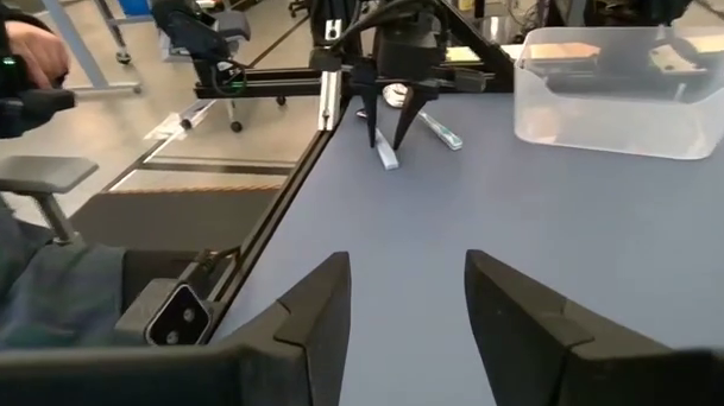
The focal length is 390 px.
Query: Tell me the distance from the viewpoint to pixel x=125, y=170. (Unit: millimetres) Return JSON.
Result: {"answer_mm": 2186}
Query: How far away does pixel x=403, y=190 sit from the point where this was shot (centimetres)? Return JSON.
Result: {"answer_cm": 39.0}
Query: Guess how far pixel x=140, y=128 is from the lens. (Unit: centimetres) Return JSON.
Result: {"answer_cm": 259.4}
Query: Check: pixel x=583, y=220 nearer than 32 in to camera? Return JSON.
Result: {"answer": true}
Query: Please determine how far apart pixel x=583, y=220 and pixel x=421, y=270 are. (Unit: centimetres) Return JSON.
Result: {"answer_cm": 14.5}
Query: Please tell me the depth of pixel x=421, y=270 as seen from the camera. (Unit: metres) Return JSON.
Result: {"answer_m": 0.307}
